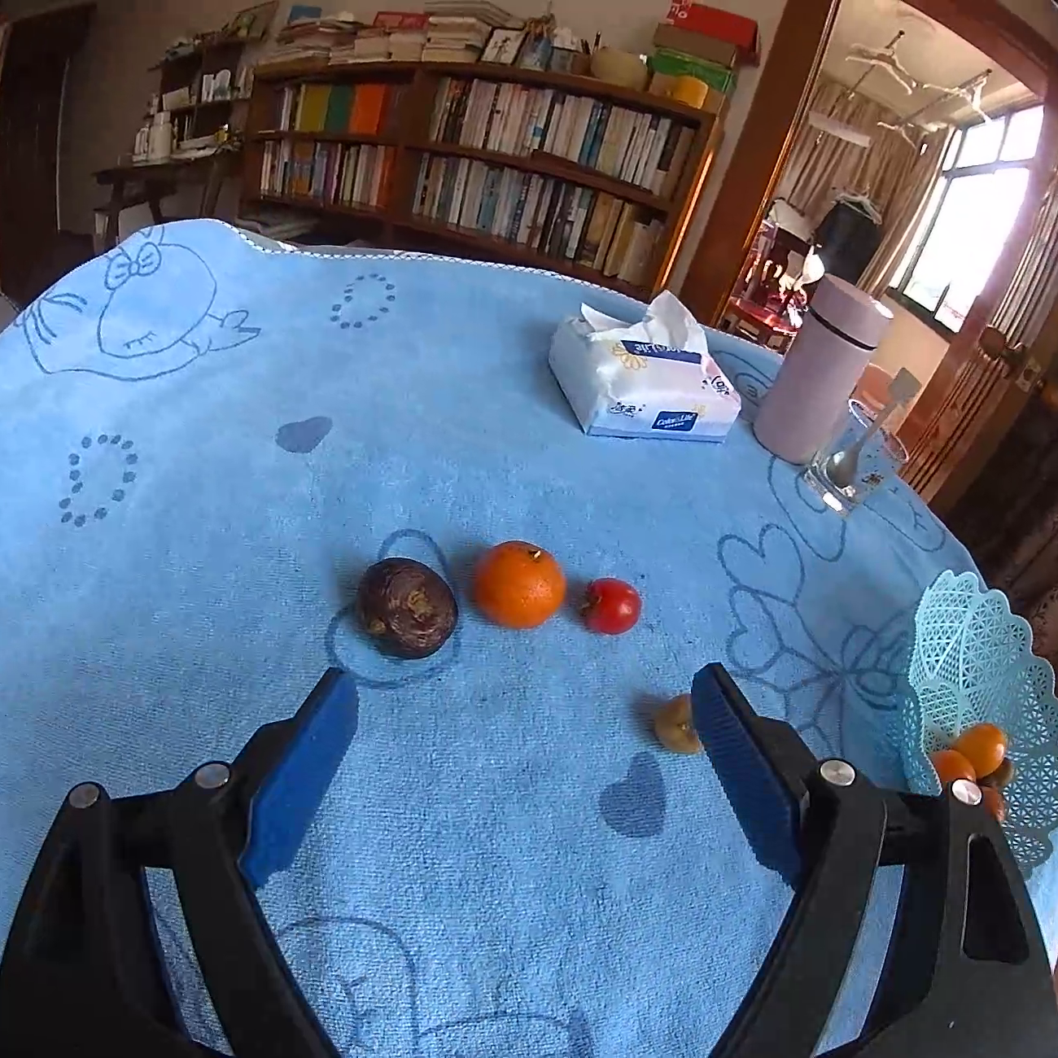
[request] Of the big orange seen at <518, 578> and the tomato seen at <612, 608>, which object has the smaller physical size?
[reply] the tomato
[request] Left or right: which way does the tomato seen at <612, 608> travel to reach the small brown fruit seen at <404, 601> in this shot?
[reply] left
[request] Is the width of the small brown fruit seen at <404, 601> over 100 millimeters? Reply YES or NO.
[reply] NO
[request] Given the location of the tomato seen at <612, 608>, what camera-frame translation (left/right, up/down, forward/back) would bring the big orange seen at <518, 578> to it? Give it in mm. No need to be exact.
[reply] 42 millimeters right, 15 millimeters down, 16 millimeters forward
